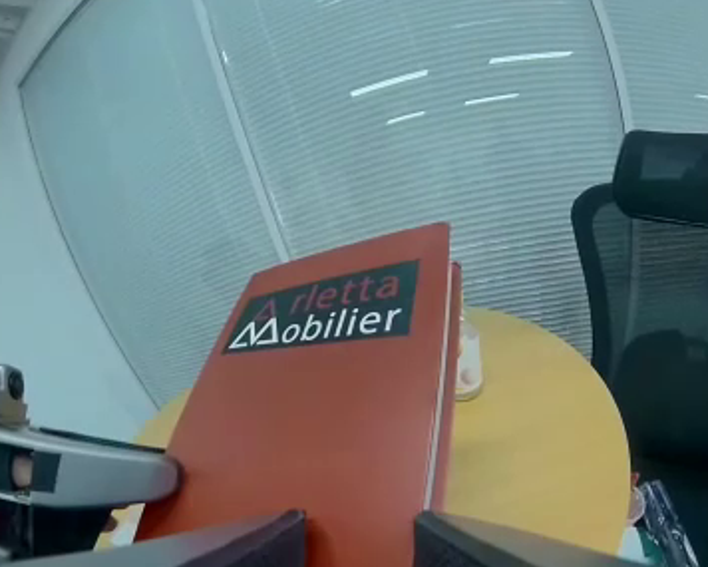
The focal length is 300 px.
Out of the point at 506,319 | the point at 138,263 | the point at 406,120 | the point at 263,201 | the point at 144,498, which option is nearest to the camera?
the point at 144,498

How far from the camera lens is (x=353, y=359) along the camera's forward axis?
13.6 centimetres

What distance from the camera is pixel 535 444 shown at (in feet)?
0.97

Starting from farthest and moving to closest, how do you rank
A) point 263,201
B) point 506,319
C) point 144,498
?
1. point 263,201
2. point 506,319
3. point 144,498

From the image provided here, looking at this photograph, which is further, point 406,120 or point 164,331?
point 164,331

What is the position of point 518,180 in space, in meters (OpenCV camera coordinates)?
(0.463, -0.315, 0.814)

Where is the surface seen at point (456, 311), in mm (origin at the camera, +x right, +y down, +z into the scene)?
(53, 13, 149)

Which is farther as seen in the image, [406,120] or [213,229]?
[213,229]

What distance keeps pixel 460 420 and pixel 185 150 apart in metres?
1.14

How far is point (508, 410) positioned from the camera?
1.207ft

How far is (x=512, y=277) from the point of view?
0.89 meters

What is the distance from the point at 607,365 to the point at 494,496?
18.37 inches

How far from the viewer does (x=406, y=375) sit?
12.3 centimetres

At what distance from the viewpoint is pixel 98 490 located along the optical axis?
94 millimetres

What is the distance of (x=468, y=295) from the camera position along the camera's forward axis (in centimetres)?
93.4

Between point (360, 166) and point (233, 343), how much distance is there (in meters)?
0.81

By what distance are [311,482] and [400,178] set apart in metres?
0.88

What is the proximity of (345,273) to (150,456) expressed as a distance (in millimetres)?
148

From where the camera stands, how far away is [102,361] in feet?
3.91

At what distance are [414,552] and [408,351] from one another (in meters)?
0.08

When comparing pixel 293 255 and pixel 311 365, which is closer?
pixel 311 365

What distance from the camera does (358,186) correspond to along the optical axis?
91.1 centimetres

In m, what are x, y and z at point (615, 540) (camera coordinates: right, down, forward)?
(0.245, 0.216, 0.152)
